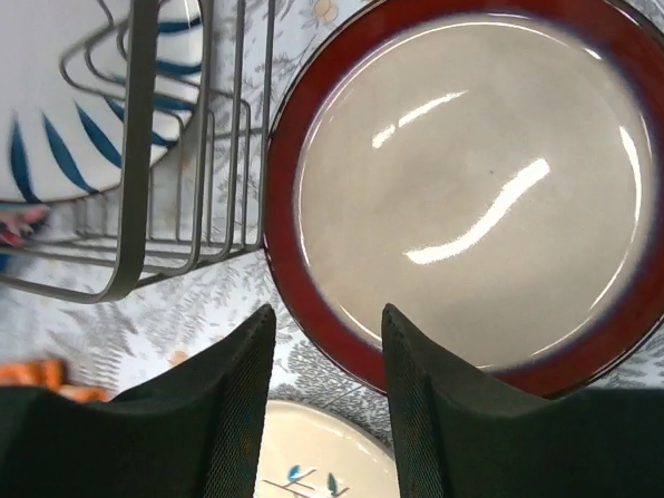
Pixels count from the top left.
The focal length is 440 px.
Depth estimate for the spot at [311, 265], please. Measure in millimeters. 248
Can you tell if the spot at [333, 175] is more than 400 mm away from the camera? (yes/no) No
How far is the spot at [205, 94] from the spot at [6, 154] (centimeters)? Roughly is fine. 11
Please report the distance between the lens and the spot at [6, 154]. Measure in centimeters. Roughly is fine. 21
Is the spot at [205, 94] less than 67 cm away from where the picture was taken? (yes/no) Yes
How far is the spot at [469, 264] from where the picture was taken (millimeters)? 215
